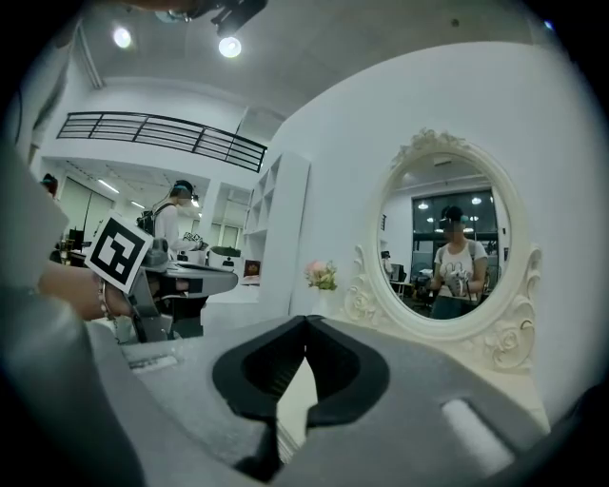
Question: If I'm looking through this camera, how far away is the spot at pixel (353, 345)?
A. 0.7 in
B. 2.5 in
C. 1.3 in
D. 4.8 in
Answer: B

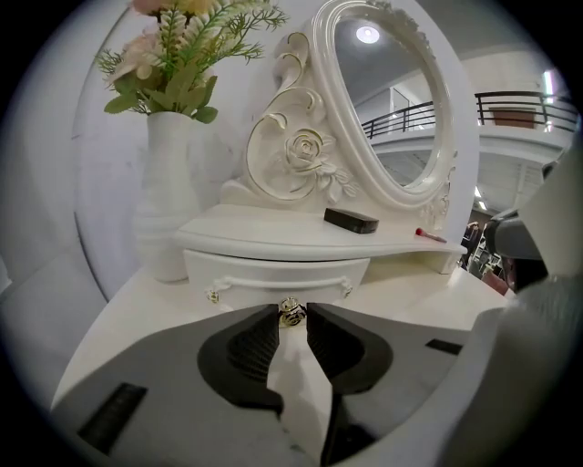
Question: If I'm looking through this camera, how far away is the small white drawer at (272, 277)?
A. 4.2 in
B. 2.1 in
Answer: A

